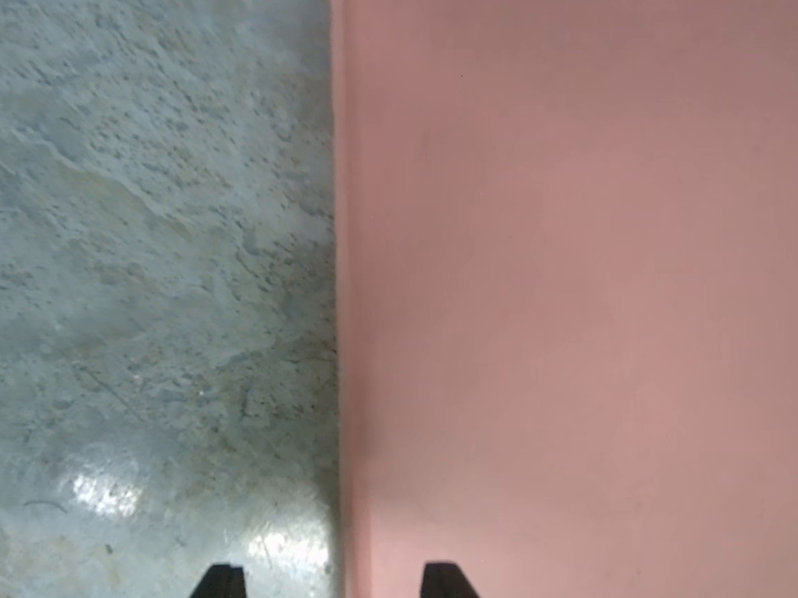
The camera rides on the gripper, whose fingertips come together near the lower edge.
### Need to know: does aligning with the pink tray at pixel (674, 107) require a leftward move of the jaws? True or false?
False

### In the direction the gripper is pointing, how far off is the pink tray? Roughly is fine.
7 cm

